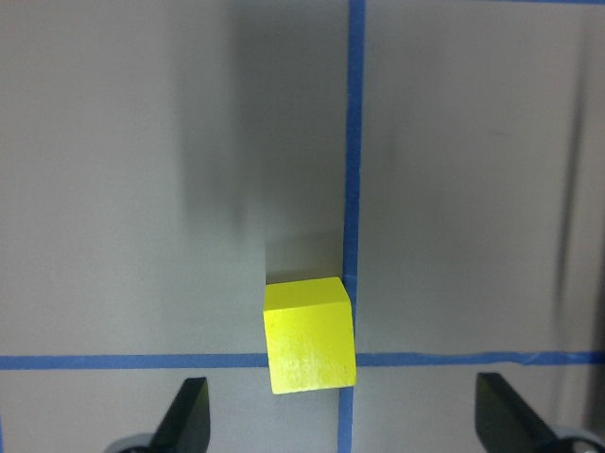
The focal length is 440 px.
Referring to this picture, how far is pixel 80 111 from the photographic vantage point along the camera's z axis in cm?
26.4

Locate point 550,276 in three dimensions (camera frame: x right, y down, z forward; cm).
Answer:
(16.8, 3.3, 30.0)

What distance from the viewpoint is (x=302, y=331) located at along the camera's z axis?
24.5 cm

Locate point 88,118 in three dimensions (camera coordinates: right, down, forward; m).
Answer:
(-0.131, -0.067, 0.265)

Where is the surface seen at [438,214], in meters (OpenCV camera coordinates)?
(0.087, -0.009, 0.287)

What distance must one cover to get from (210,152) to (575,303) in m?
0.268

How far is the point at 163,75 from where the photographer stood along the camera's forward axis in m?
0.264

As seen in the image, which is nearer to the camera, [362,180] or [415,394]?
[362,180]

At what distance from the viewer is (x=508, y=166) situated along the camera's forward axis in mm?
285

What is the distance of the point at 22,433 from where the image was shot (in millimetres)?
298

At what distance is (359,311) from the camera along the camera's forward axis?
0.973 ft

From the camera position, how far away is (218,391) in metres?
0.301

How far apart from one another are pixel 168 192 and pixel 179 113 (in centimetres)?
4.9

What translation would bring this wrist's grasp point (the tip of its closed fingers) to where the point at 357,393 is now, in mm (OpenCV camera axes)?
(25, 58, 147)

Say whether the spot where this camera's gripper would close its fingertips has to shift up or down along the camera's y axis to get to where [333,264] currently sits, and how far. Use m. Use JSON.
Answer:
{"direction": "up", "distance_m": 0.033}

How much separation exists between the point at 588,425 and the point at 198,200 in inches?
12.78

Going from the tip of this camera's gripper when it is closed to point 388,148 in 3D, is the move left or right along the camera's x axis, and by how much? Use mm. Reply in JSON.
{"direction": "right", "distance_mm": 40}

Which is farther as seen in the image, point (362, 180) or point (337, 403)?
point (337, 403)

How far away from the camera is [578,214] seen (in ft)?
0.963

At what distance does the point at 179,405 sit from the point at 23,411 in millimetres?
241

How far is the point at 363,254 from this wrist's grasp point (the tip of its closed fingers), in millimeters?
138

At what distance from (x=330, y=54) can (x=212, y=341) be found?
0.200 metres

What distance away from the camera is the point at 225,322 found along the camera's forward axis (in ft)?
0.963

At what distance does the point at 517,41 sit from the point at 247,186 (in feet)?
0.627

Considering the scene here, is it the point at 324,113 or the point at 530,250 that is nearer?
the point at 324,113
